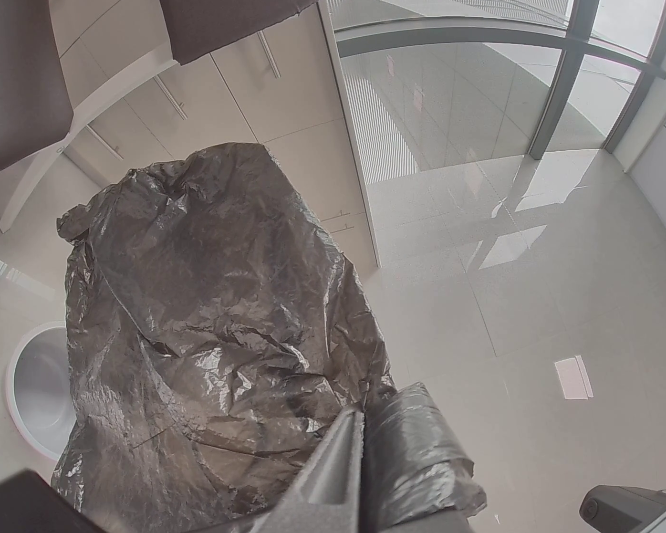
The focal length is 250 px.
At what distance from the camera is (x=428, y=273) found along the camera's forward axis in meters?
1.142

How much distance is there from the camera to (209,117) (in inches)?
19.54

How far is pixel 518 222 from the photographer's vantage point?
113.3 cm

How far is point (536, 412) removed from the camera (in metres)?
0.716

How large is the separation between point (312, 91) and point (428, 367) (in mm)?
1045

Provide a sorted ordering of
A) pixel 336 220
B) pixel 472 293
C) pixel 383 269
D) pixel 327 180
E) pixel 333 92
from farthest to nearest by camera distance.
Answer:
pixel 383 269, pixel 472 293, pixel 336 220, pixel 327 180, pixel 333 92

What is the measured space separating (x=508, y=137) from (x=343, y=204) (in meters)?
1.267

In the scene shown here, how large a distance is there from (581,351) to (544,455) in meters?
0.504

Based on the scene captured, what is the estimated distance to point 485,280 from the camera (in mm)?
1046

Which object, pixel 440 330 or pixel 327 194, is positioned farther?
pixel 440 330

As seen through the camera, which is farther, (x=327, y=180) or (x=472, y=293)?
(x=472, y=293)

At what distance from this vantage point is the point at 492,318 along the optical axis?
95.9cm

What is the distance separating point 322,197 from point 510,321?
3.166 ft

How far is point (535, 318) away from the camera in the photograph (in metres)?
0.893

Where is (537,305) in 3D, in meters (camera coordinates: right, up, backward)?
(0.956, -0.175, -0.916)

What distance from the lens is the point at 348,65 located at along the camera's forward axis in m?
0.833

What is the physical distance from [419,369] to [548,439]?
26.36 inches

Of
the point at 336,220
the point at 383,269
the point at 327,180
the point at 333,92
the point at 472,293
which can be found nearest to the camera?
the point at 333,92

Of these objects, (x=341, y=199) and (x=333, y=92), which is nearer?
(x=333, y=92)

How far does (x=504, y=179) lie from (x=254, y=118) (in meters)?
1.470

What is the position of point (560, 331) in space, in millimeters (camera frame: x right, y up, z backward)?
(1045, -290, -828)

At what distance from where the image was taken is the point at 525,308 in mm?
930

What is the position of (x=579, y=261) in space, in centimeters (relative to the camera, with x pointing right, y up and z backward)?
(130.2, 4.7, -93.3)
